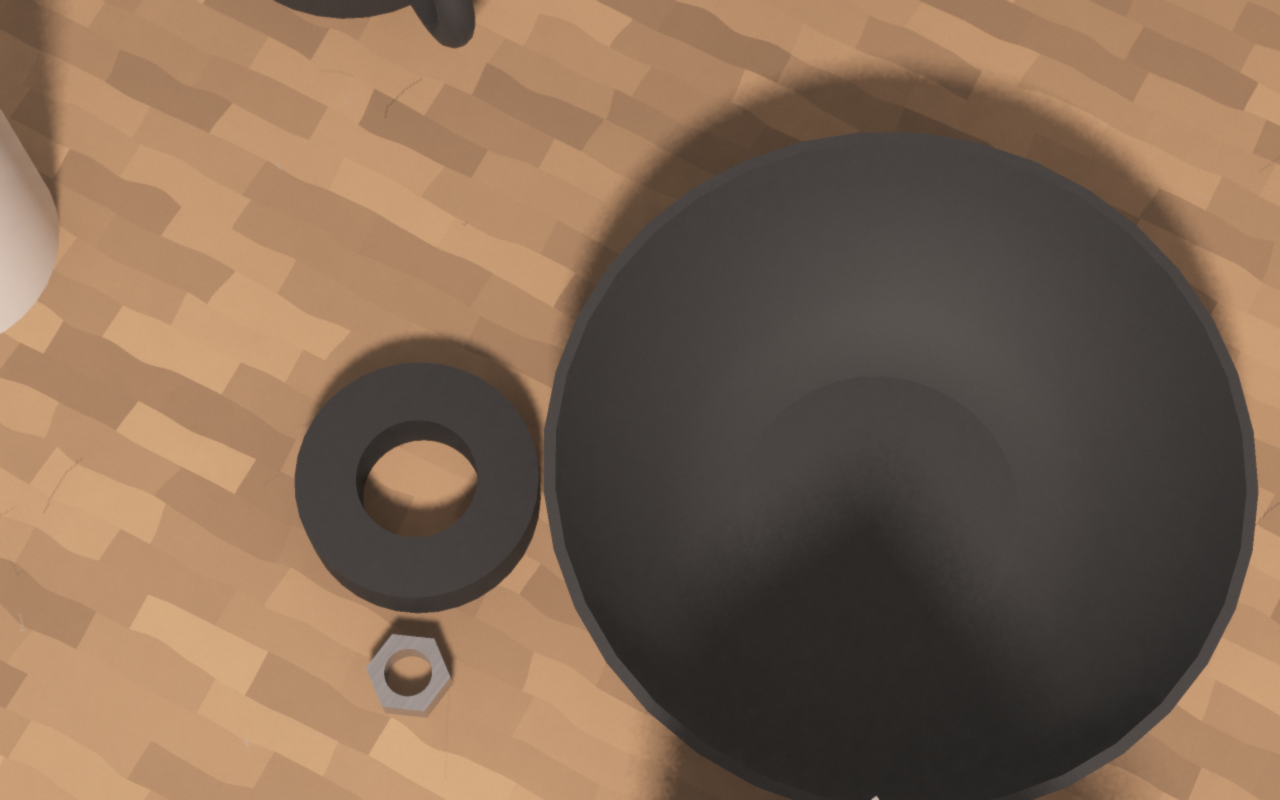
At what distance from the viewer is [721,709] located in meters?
0.591

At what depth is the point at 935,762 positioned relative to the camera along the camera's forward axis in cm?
58.9

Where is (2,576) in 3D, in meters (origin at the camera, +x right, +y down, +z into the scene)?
(-0.171, 0.047, 0.629)

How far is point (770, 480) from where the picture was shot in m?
0.635

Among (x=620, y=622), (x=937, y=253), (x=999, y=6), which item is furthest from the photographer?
(x=999, y=6)

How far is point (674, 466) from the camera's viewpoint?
62.8 centimetres

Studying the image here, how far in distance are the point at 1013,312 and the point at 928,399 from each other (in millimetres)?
33

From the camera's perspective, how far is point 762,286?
0.634m

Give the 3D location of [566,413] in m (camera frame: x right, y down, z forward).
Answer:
(-0.019, 0.003, 0.593)

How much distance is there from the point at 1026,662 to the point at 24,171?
0.963 feet

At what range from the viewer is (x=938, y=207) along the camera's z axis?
62.7 cm

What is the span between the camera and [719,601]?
2.038ft

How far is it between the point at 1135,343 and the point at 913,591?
0.288 feet

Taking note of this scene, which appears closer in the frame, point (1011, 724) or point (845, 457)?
point (1011, 724)

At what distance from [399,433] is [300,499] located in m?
0.033

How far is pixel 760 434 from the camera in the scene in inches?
25.14

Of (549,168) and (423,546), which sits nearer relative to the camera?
(423,546)
